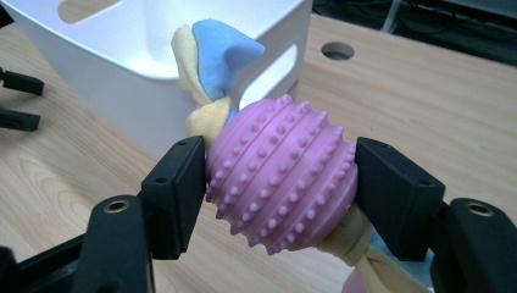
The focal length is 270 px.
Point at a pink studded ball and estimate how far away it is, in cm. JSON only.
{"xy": [282, 167], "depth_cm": 7.0}
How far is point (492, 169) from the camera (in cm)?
27.7
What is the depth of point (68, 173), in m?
0.28
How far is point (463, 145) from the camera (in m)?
0.29
